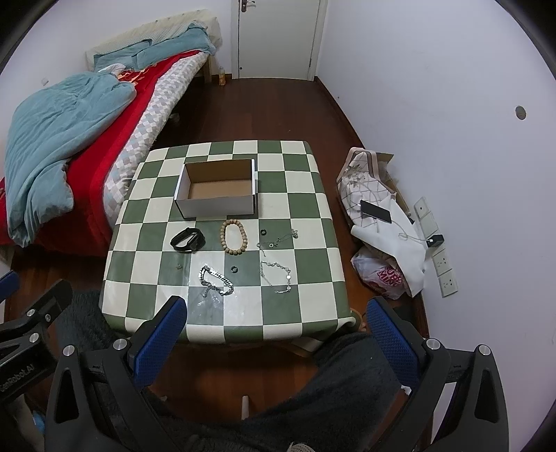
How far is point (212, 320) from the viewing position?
1.245 feet

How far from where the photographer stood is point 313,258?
0.461 metres

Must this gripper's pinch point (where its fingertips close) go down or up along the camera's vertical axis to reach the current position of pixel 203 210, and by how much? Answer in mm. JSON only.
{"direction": "up", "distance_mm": 95}

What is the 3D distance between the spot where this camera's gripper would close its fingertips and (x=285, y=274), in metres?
0.313

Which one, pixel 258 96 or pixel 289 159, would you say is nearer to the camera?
pixel 289 159

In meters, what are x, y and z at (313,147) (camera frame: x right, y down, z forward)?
(0.245, -0.588, 1.328)

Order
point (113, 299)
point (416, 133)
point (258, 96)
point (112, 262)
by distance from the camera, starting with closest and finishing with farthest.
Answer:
1. point (113, 299)
2. point (112, 262)
3. point (416, 133)
4. point (258, 96)

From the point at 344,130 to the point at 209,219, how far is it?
1453mm

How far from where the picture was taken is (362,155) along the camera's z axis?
33.86 inches

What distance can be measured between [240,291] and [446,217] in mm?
802

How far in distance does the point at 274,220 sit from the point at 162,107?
2.726ft

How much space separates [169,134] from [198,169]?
116.9 cm

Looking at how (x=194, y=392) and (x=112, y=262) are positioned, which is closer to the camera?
(x=112, y=262)

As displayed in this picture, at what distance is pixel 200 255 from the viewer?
1.456 feet

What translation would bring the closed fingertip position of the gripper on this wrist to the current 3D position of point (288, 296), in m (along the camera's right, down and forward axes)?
(0.023, 0.083, 0.287)

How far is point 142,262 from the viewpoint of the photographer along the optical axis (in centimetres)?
42.0

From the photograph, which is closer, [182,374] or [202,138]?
[182,374]

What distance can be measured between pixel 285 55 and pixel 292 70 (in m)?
0.204

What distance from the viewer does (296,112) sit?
1.551 m

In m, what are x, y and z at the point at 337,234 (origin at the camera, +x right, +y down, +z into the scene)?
(0.292, -0.010, 1.012)

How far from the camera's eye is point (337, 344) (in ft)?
1.332

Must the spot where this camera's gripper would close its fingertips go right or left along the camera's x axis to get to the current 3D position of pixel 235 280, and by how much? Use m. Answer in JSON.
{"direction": "left", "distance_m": 0.086}

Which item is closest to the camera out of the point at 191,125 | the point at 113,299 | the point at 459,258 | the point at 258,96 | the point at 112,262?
the point at 113,299

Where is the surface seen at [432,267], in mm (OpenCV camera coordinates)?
(664, 133, 733)

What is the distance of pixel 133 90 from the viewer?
0.708 metres

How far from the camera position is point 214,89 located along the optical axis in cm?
173.9

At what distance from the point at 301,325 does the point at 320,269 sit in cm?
12.9
